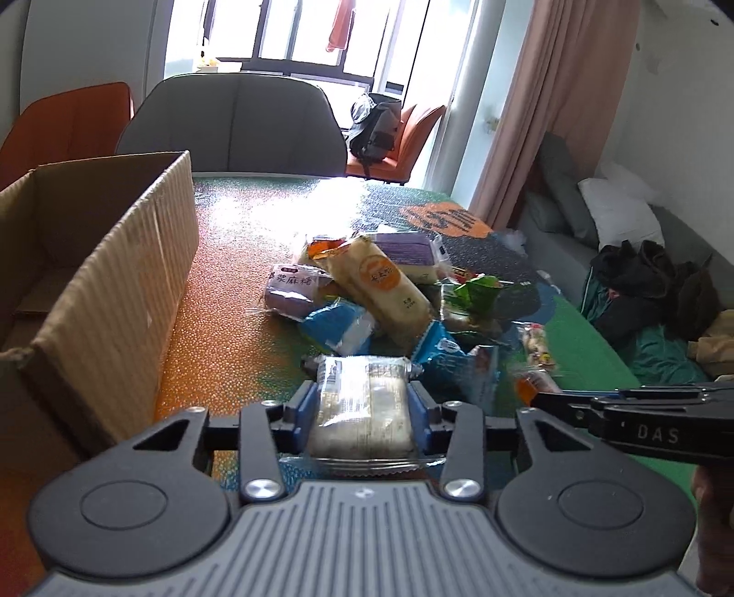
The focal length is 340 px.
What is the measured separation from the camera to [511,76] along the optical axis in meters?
1.420

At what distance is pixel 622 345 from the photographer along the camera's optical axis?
1224 mm

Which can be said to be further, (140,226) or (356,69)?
(356,69)

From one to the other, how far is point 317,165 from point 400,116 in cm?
144.1

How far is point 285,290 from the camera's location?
23.4 centimetres

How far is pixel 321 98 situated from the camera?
0.614 metres

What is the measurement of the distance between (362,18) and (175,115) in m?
2.859

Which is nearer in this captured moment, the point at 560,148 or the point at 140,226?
the point at 140,226

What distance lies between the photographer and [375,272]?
0.807ft

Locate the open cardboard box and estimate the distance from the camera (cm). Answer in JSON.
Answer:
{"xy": [110, 284], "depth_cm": 9.9}

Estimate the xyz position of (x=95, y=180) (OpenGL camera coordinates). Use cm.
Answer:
(-20.9, 10.0, -19.3)

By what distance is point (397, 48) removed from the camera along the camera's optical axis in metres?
2.412

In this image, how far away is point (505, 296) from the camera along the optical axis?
0.341 metres

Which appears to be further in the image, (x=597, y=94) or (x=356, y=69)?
(x=356, y=69)

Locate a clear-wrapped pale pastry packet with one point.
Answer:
(363, 404)

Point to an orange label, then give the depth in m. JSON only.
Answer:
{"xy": [386, 284], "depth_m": 0.244}

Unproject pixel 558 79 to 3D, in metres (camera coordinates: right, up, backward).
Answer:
(1.096, 1.286, -1.368)

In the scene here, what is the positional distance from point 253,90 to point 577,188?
1.868m

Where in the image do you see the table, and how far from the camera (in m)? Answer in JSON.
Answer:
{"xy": [220, 294], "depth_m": 0.250}

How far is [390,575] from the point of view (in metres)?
0.039

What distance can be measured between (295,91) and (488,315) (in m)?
0.624
